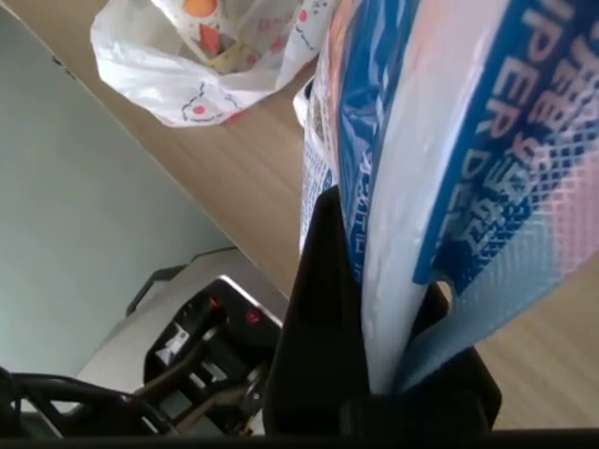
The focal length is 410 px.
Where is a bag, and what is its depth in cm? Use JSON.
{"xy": [182, 61], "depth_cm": 41.4}
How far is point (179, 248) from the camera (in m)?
1.327
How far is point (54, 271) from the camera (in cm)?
139.7
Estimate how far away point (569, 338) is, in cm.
37.5
